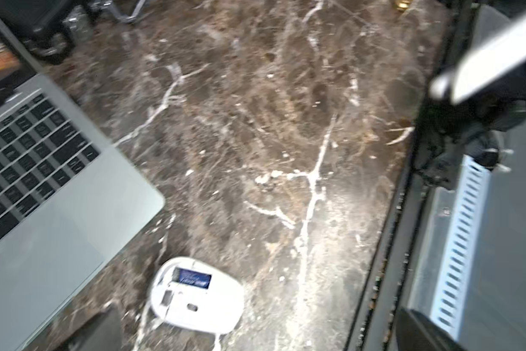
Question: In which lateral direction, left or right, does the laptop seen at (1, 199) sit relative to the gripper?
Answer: left

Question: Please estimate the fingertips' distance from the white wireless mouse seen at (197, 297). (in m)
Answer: 0.221

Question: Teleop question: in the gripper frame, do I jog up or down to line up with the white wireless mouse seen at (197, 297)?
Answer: down

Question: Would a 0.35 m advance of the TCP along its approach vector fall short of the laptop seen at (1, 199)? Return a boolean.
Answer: False

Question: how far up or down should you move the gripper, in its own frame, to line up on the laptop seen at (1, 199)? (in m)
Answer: down 0.083

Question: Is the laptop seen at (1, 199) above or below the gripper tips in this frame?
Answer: Above

